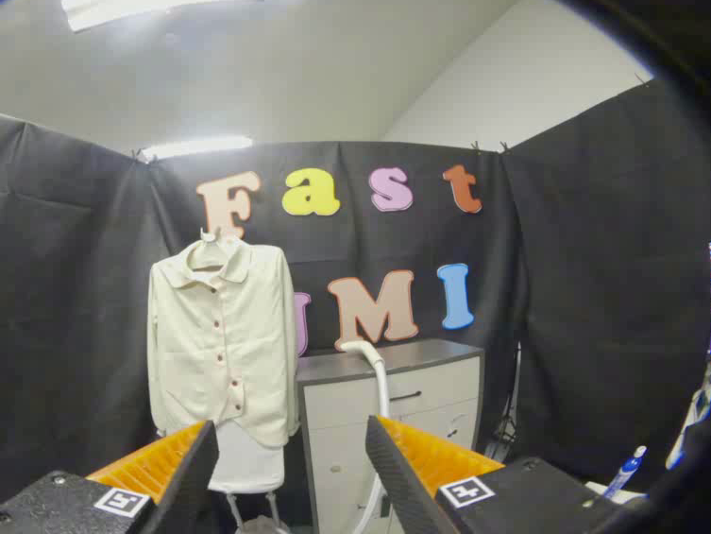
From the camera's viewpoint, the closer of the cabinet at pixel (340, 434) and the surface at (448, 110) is the cabinet at pixel (340, 434).
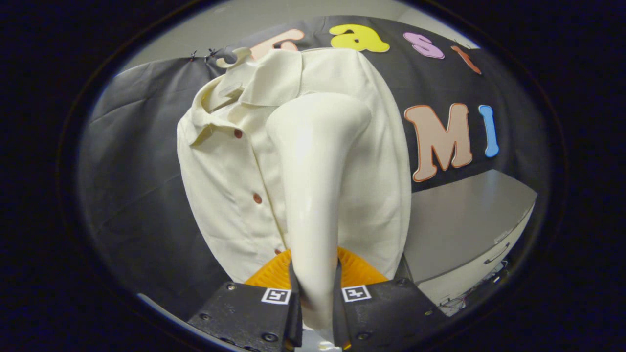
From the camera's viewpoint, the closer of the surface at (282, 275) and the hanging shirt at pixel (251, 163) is the surface at (282, 275).
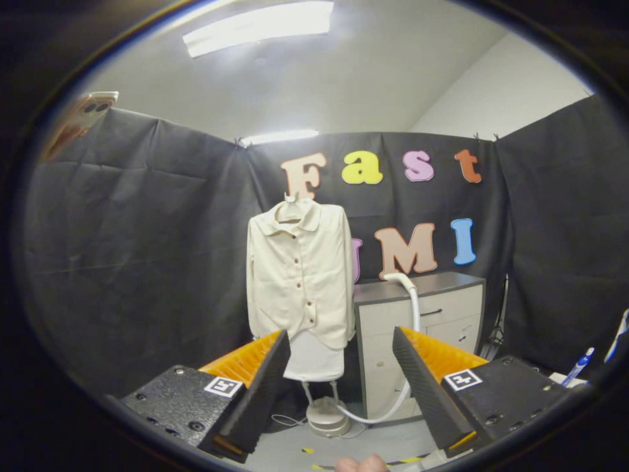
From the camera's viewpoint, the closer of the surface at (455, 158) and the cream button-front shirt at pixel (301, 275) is the cream button-front shirt at pixel (301, 275).
